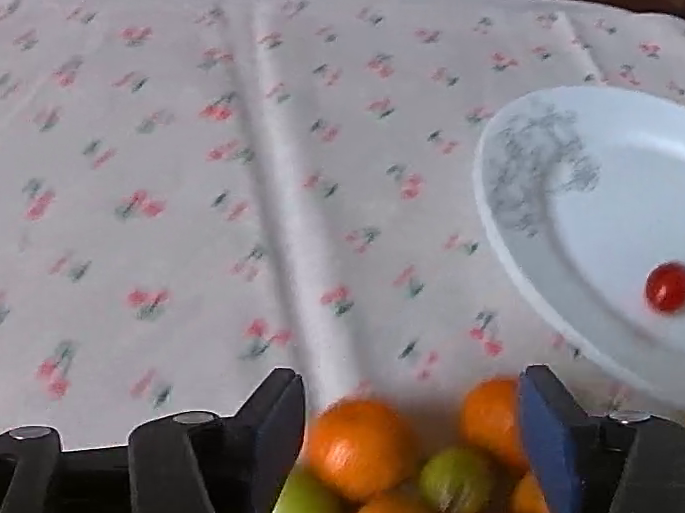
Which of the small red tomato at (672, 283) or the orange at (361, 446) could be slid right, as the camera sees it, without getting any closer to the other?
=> The small red tomato
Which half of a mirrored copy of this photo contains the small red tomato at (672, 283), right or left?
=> Left
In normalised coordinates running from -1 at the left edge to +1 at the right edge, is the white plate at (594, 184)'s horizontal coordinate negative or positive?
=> Positive
